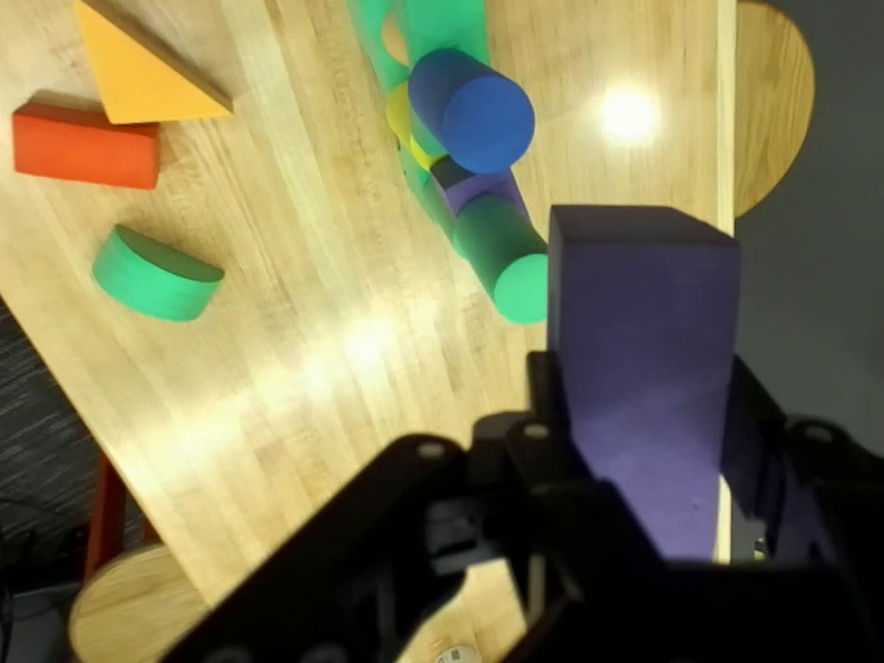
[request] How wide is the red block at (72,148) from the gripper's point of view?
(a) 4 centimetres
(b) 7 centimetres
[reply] (a) 4 centimetres
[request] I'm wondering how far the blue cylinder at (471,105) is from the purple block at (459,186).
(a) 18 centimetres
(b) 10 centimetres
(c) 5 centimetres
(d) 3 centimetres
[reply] (b) 10 centimetres
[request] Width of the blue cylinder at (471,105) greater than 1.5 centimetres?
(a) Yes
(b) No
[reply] (a) Yes
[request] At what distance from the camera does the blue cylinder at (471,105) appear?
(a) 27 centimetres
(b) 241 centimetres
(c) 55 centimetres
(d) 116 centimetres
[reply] (a) 27 centimetres
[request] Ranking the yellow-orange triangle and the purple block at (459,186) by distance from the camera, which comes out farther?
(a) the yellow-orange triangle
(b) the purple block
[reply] (a) the yellow-orange triangle
